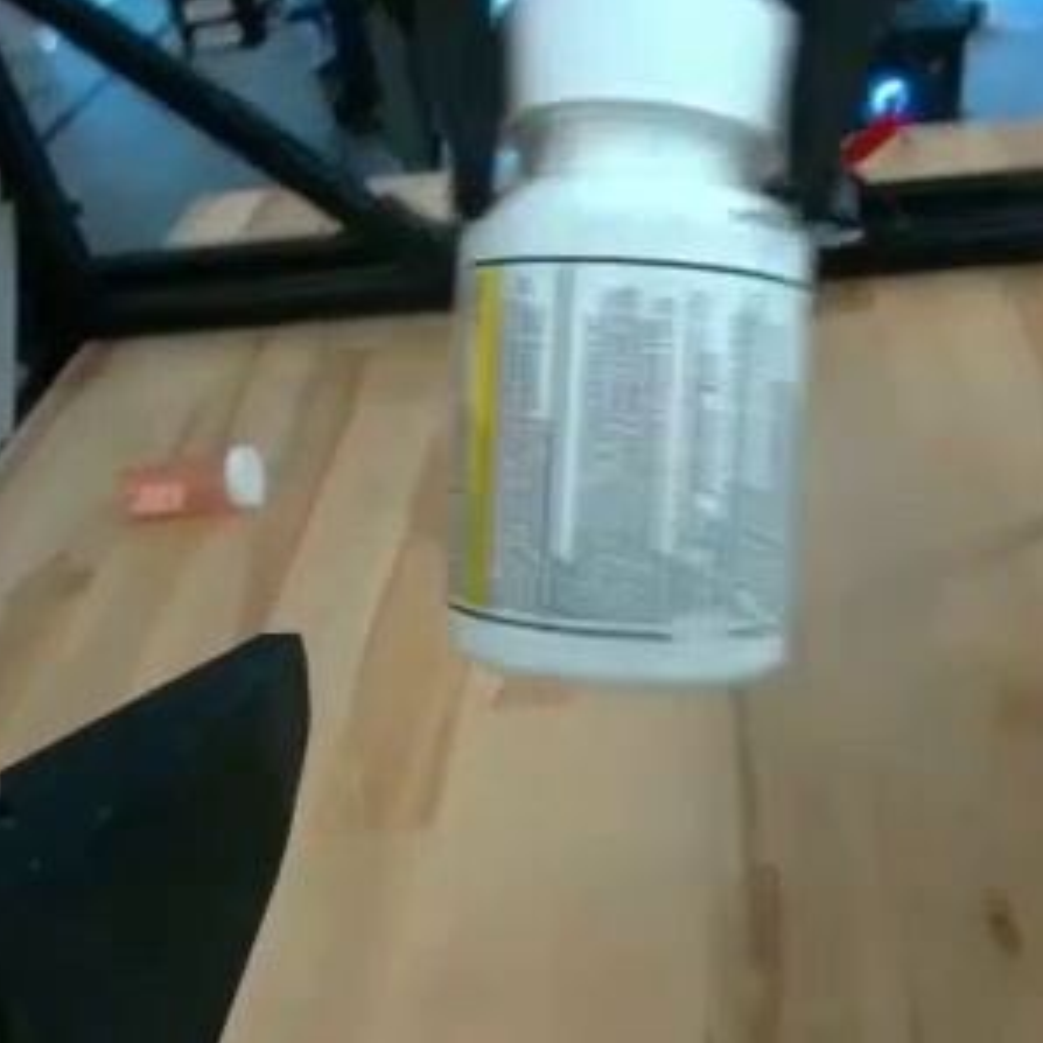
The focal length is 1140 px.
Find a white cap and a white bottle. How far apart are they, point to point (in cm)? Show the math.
White cap: at (642, 33), depth ≈ 14.3 cm
White bottle: at (635, 264), depth ≈ 14.2 cm
Difference in the image plane ≈ 2.9 cm
Depth difference = 14.3 − 14.2 = 0.1 cm
Straight-line distance = √(difference in the image plane² + depth difference²) = √(2.9² + 0.1²) = 2.9 cm
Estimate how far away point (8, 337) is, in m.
0.592
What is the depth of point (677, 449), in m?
0.144
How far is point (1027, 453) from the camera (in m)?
0.469
